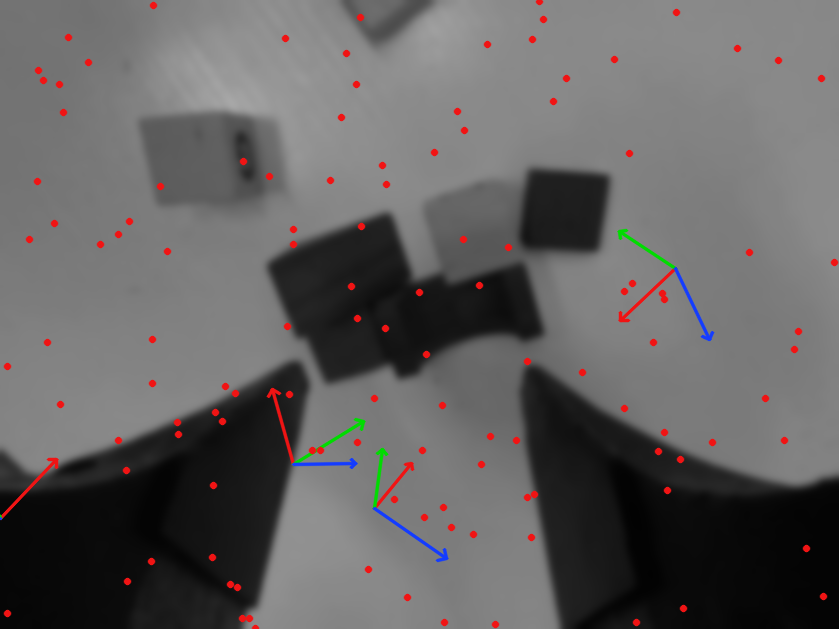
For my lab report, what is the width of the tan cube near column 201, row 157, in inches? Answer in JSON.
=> {"value_in": 1.6}
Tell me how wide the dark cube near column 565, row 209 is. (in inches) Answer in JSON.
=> {"value_in": 1.2}
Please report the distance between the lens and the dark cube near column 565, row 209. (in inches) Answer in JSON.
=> {"value_in": 7.7}
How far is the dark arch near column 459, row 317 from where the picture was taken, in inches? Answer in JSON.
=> {"value_in": 8.4}
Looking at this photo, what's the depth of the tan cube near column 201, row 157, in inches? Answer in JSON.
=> {"value_in": 6.9}
